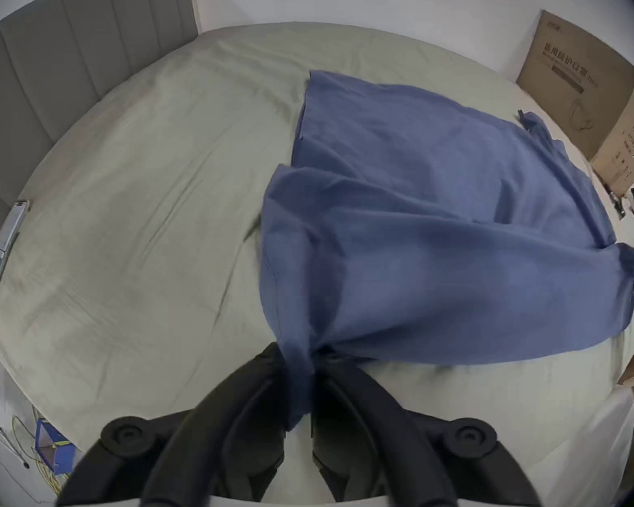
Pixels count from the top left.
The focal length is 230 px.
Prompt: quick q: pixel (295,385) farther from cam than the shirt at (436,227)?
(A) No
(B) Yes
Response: A

